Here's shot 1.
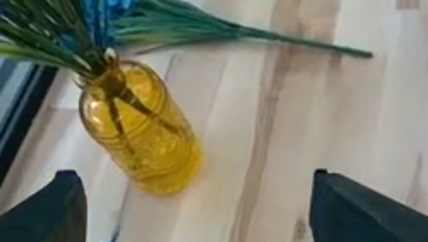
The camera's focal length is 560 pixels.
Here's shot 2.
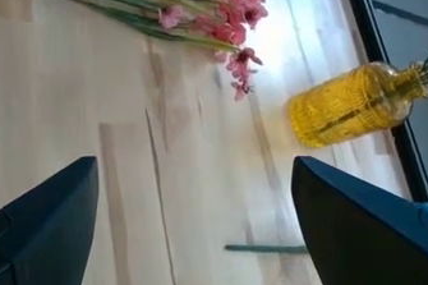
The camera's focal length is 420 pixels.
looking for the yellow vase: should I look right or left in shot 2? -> right
